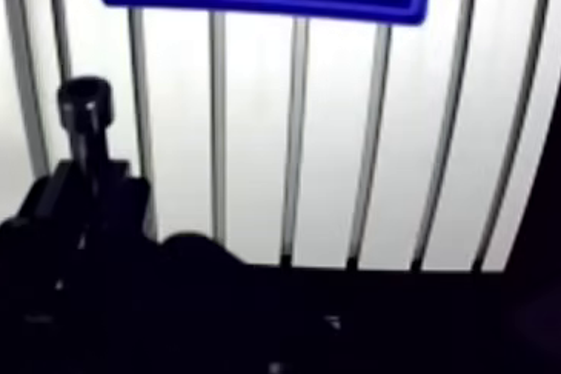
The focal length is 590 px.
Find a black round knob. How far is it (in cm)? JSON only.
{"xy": [85, 94], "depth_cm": 15.9}
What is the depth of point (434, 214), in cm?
39.0
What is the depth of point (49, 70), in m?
0.382
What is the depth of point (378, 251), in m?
0.410
